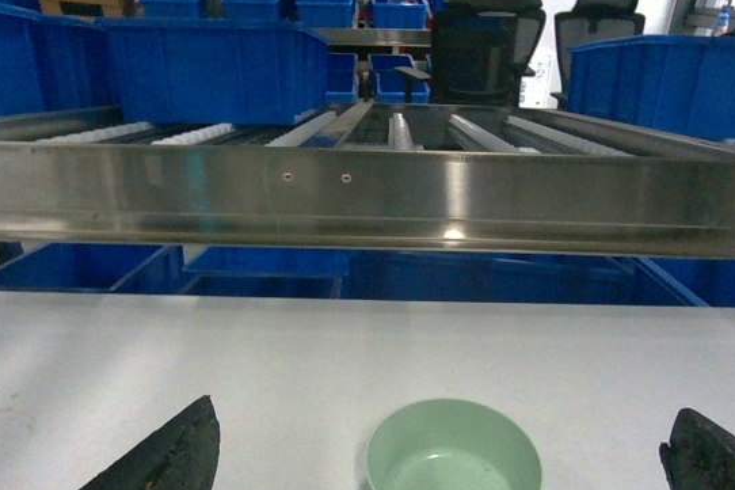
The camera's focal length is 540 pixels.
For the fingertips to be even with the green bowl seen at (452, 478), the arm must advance 20.8cm.
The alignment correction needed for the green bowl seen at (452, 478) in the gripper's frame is 3.0cm right and 25.3cm down.
